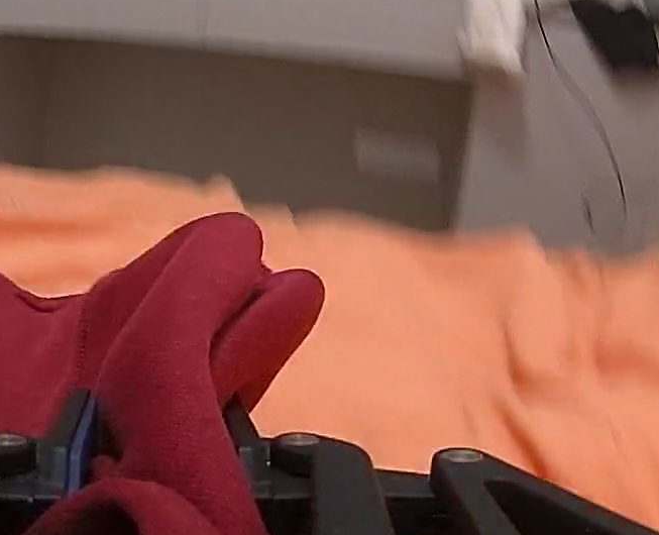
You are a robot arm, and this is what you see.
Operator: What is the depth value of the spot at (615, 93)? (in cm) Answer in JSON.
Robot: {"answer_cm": 165.5}
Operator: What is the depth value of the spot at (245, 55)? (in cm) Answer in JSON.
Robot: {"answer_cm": 227.8}
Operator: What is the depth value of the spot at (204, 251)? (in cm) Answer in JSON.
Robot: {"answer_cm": 16.0}
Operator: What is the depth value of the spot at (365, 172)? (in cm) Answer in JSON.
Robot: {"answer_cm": 231.9}
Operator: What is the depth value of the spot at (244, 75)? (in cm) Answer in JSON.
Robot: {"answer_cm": 228.5}
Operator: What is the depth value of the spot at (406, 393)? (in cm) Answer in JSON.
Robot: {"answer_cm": 37.5}
